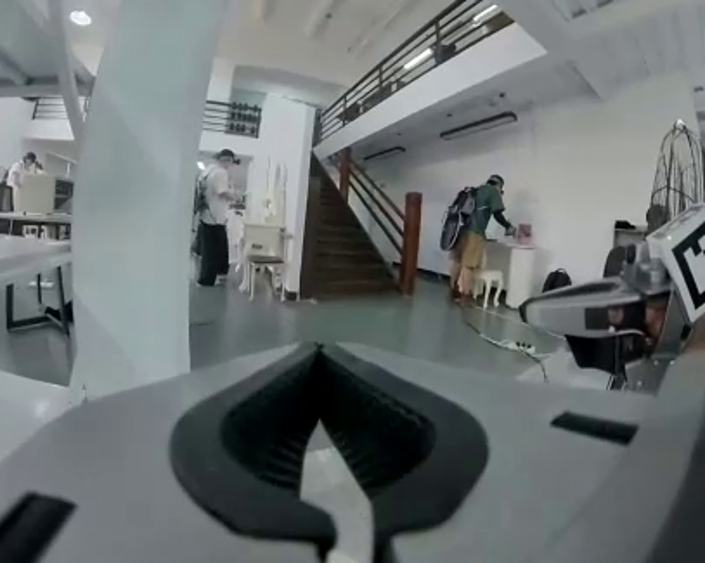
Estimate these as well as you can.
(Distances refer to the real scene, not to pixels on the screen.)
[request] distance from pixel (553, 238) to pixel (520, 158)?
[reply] about 1.18 m
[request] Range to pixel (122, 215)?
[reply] about 0.37 m
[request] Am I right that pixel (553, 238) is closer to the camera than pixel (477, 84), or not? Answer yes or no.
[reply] no
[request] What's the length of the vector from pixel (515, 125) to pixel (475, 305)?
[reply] about 2.56 m
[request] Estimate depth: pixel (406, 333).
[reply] about 2.23 m
